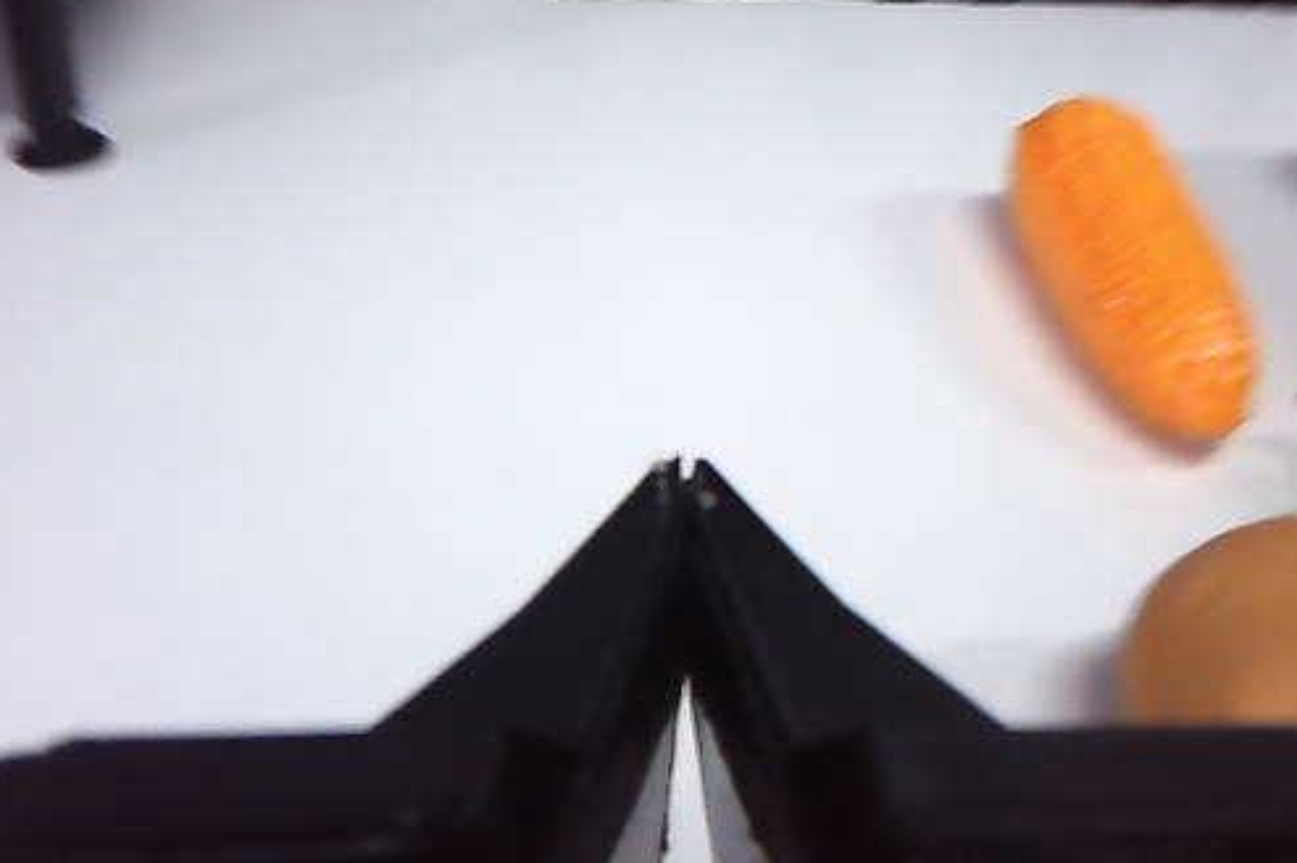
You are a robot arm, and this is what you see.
The orange corn — how wide is it in reality in cm?
Answer:
4.5
